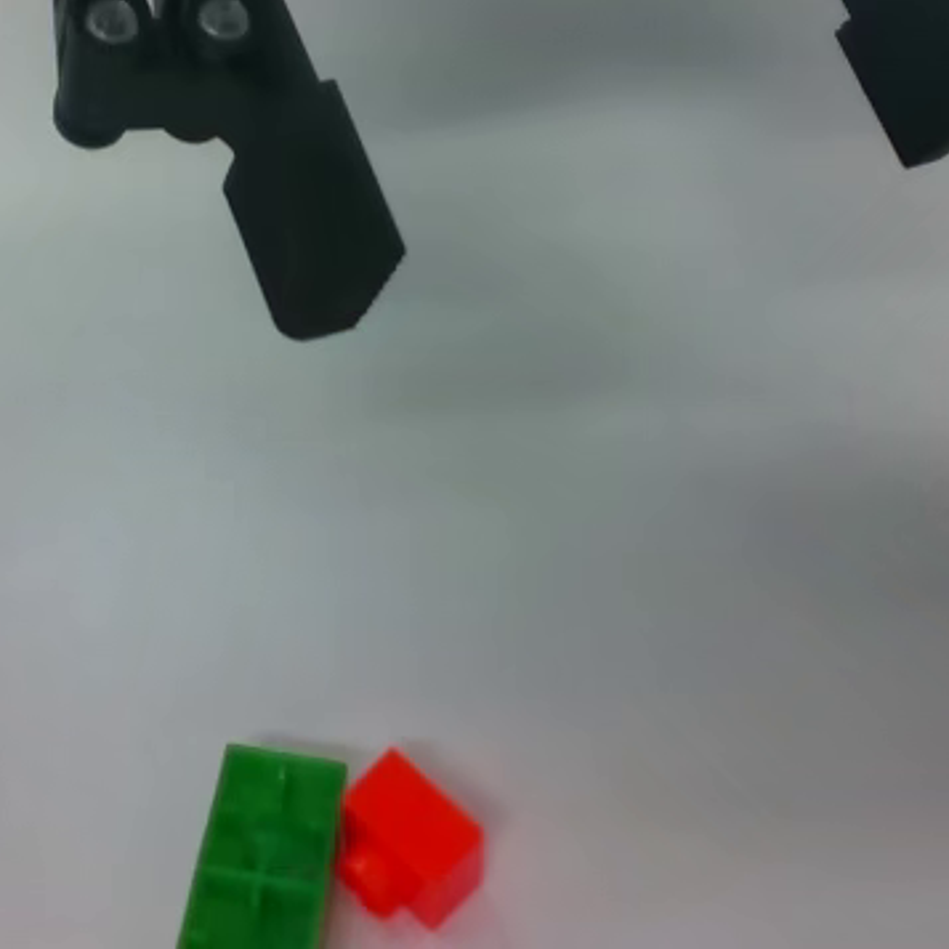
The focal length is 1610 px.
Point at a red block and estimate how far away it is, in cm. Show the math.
Location: (408, 838)
Opposite edges: (344, 794), (462, 902)
Span in the image = √((462 - 344)² + (902 - 794)²) = 160 px
Physical span ≈ 2.0 cm
Depth = focal length × physical span / span in the image = 1610 × 2.0 / 160 = 20.1 cm
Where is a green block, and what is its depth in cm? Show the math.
Location: (261, 854)
Opposite edges: (203, 843), (332, 867)
Span in the image = √((332 - 203)² + (867 - 843)²) = 131 px
Physical span ≈ 1.6 cm
Depth = focal length × physical span / span in the image = 1610 × 1.6 / 131 = 19.7 cm
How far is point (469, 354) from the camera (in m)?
0.263
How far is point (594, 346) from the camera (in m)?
0.262
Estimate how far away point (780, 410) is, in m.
0.252
